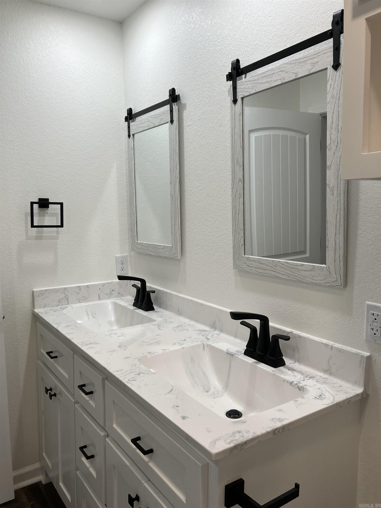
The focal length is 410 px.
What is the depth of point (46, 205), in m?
2.061
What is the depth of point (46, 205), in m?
2.061
